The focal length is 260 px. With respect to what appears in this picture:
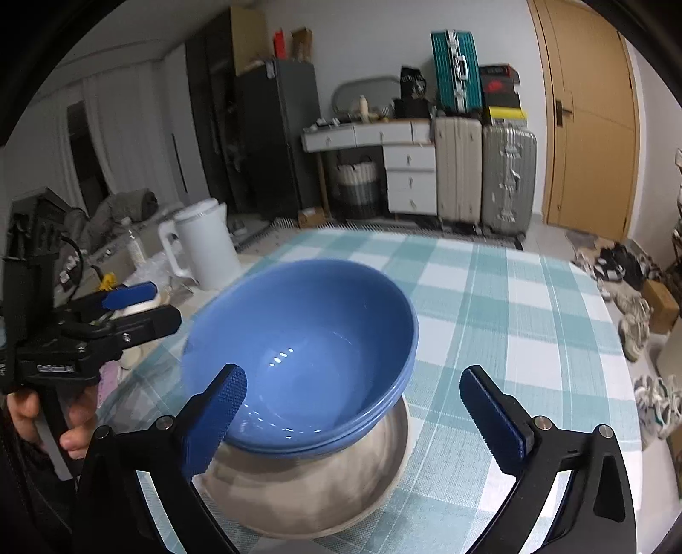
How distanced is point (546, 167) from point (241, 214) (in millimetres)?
3227

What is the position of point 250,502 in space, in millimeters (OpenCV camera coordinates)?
(-92, 186, 162)

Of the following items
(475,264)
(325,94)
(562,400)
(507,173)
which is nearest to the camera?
(562,400)

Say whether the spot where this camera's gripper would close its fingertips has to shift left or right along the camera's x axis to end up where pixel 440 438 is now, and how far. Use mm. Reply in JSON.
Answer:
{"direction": "right", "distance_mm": 85}

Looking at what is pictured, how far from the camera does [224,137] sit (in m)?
2.24

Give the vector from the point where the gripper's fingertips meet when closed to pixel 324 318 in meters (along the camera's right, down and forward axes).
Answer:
(-0.030, -0.012, 0.124)

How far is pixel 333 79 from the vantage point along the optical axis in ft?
6.11

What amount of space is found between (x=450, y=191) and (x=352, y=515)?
6.206ft

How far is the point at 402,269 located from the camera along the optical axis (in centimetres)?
49.1

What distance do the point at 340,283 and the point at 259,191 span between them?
8.198ft

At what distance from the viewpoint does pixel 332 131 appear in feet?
5.68

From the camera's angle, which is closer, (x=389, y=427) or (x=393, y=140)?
(x=389, y=427)

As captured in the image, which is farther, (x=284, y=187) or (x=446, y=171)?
(x=284, y=187)

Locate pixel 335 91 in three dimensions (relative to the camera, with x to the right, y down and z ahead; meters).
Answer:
(-0.169, -1.878, 1.886)

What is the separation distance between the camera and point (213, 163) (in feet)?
8.21

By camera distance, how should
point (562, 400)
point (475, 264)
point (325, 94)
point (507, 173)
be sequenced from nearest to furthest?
1. point (562, 400)
2. point (475, 264)
3. point (507, 173)
4. point (325, 94)

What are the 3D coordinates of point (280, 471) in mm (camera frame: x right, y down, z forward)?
(-67, 162, 190)

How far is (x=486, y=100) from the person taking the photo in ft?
4.12

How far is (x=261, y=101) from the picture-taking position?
1.73 metres

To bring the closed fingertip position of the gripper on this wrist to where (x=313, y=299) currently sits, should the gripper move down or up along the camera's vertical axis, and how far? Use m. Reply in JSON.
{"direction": "up", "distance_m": 0.030}

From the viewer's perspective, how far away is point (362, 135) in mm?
1673

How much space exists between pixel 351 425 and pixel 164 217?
1884 millimetres

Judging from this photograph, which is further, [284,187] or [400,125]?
[284,187]

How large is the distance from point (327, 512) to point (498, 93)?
2134 mm

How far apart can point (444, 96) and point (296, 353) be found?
6.212ft

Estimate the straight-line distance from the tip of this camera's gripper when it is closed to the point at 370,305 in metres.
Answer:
0.10

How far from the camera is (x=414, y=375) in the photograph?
0.29 meters
